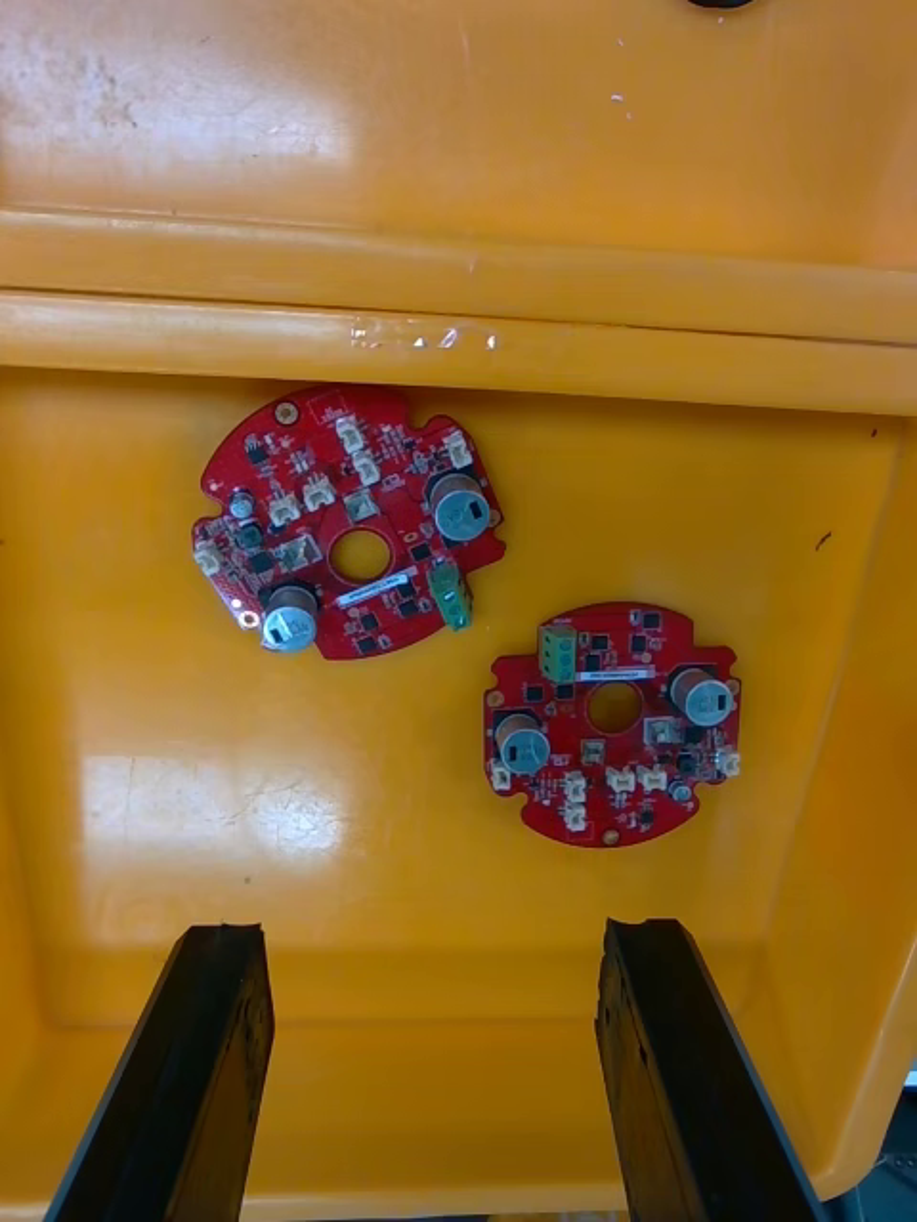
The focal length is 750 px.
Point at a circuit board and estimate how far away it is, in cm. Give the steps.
Position in the image: (669, 715)
Edge pixels: (486, 724), (738, 724)
Apparent span = 738 - 486 = 252 px
True span ≈ 8.9 cm
Depth = focal length × true span / apparent span = 750 × 8.9 / 252 = 26.5 cm
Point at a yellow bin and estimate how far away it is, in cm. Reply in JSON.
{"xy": [170, 226], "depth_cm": 15.0}
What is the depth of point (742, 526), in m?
0.248
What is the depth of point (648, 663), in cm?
25.9
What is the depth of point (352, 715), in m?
0.264
